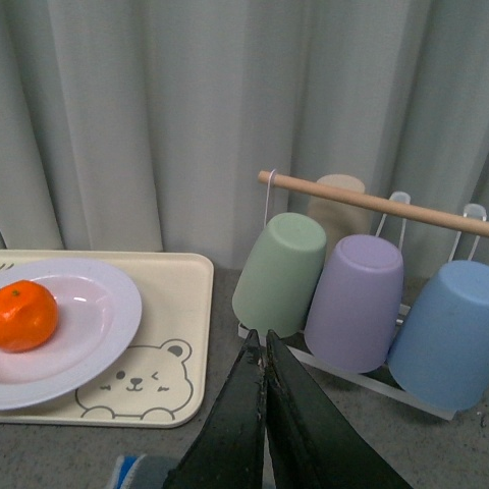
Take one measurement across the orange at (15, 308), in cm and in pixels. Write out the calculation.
Real size ≈ 7.2 cm
Endpoints: (4, 286), (34, 346)
Size in the image = √((34 − 4)² + (346 − 286)²) = 67 px
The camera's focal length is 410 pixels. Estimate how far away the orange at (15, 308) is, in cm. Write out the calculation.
Depth = focal length × real size ÷ size in the image = 410 × 7.2 ÷ 67 = 44.1 cm
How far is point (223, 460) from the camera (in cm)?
6.2
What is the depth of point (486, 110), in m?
0.443
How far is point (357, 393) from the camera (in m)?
0.404
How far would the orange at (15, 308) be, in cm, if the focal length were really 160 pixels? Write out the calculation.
Depth = focal length × real size ÷ size in the image = 160 × 7.2 ÷ 67 = 17.2 cm
